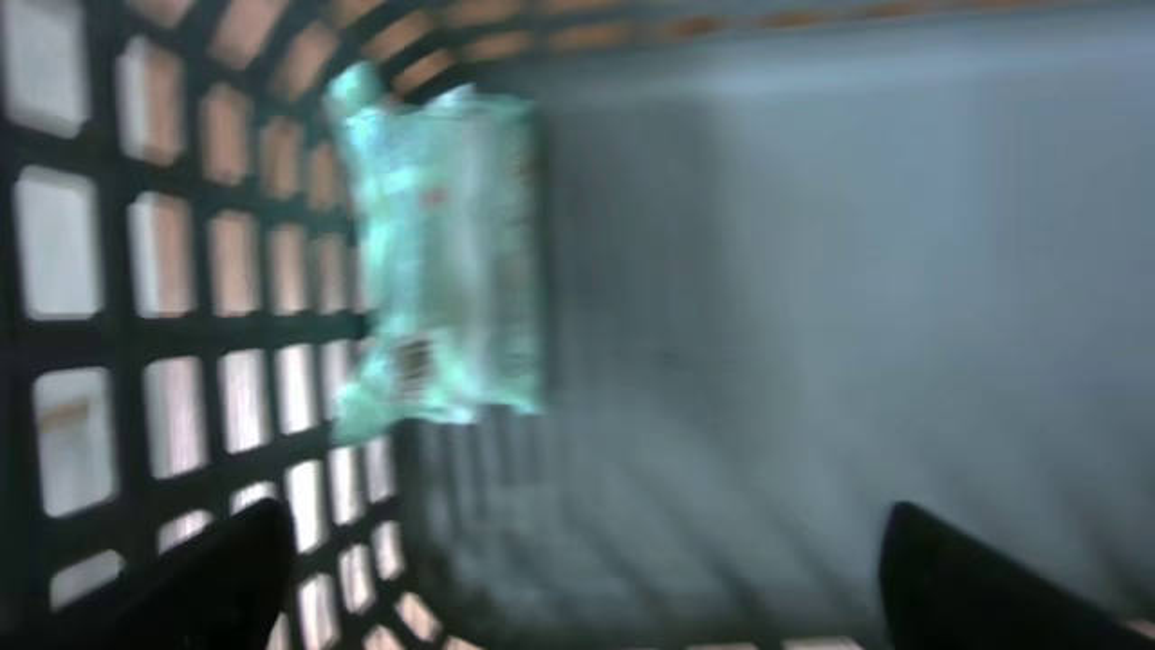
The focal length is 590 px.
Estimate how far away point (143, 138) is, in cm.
12.5
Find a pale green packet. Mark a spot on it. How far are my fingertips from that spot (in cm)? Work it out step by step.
Where the fingertips would meet: at (574, 534), depth: about 9.5 cm
Pale green packet: at (439, 159), depth: about 19.7 cm
Ahead = object depth - fingertip depth = 19.7 - 9.5 = 10.2 cm
Right of the fingertips: about -4.6 cm
Down from the fingertips: about -9.0 cm
Distance = sqrt(ahead^2 + right^2 + down^2) = sqrt(10.2^2 + (-4.6)^2 + (-9.0)^2) = 14.4 cm
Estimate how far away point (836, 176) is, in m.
0.23
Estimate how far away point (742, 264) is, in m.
0.24
